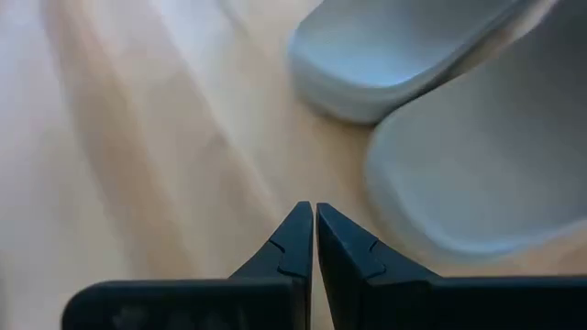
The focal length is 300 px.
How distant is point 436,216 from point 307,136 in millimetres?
76

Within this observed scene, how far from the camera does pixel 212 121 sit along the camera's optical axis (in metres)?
0.172

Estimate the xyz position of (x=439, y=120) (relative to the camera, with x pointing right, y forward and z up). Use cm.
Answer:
(6.3, 12.7, 1.8)

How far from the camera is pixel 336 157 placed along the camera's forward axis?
159 millimetres

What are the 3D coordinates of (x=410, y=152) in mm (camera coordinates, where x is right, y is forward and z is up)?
(50, 125, 4)

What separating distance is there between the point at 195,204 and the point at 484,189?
0.132 m

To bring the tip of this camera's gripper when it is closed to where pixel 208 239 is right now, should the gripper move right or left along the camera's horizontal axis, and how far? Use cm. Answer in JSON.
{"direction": "left", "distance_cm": 5.2}

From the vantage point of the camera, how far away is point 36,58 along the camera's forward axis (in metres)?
0.204

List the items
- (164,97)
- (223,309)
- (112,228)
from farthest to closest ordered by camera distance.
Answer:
(164,97) → (112,228) → (223,309)

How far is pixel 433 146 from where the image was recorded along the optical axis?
0.125 m

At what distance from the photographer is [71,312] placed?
0.034 metres

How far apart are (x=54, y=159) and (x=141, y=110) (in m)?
0.056

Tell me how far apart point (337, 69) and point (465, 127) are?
0.061 meters

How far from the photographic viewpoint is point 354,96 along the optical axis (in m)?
0.138

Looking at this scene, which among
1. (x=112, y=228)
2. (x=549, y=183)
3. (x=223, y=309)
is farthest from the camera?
(x=112, y=228)

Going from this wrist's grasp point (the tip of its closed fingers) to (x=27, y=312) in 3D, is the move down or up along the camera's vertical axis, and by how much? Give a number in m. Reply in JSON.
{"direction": "down", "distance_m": 0.052}

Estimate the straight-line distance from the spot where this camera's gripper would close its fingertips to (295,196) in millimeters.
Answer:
44

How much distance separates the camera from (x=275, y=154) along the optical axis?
16.1cm

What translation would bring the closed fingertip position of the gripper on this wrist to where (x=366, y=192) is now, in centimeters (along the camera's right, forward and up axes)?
(2.7, 4.1, 0.3)

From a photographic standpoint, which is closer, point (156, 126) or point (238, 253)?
point (238, 253)

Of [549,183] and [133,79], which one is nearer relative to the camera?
[549,183]

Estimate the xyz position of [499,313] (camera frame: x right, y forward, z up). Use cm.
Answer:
(2.5, 3.6, -1.8)

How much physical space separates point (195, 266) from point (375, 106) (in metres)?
0.114

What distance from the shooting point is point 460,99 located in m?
0.129

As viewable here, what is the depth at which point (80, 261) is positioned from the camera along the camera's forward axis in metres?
0.147

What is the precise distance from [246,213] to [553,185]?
0.130 metres

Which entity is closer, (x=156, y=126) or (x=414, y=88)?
(x=414, y=88)
